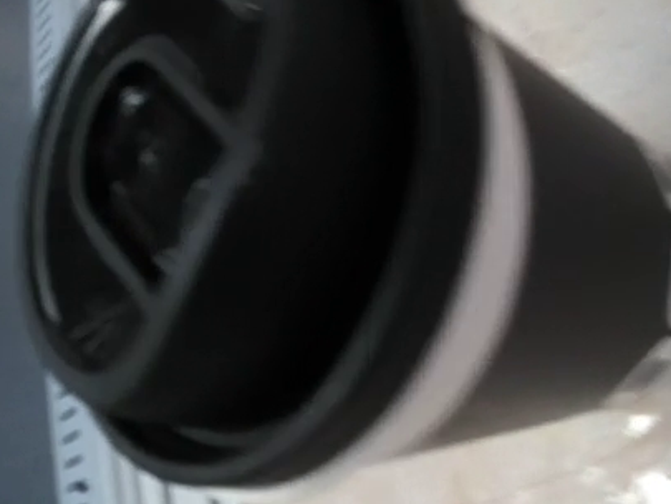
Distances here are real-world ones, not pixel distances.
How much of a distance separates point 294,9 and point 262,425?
5.3 cm

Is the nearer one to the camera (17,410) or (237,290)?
(237,290)

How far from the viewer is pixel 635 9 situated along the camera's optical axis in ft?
0.661

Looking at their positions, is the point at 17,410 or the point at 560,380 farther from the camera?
the point at 17,410

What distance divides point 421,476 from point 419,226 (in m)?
0.156

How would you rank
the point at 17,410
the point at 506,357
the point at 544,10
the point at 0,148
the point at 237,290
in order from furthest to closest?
the point at 0,148 → the point at 17,410 → the point at 544,10 → the point at 506,357 → the point at 237,290

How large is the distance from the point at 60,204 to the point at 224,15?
0.134 feet

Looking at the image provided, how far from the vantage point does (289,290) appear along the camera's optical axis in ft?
0.313

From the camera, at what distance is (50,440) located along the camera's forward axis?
38.6 centimetres

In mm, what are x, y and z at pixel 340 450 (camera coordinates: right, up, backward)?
(1, -24, -101)

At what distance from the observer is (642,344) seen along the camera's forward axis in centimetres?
14.7

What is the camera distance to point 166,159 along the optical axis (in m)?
0.113

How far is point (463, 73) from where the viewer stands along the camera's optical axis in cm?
9.4

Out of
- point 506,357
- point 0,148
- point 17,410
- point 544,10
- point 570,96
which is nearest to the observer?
point 506,357

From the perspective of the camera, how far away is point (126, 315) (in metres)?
0.113

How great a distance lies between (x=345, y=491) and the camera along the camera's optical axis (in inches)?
9.88

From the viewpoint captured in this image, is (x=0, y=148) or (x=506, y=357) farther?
(x=0, y=148)

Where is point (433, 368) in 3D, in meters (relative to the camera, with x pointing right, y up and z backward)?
(0.012, -0.014, -0.100)

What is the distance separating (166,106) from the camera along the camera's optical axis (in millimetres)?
115

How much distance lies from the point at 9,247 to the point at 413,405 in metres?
0.398

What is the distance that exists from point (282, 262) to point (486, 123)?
28mm

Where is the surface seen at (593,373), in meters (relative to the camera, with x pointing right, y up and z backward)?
(0.044, -0.021, -0.140)

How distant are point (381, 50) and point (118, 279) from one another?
1.92 inches
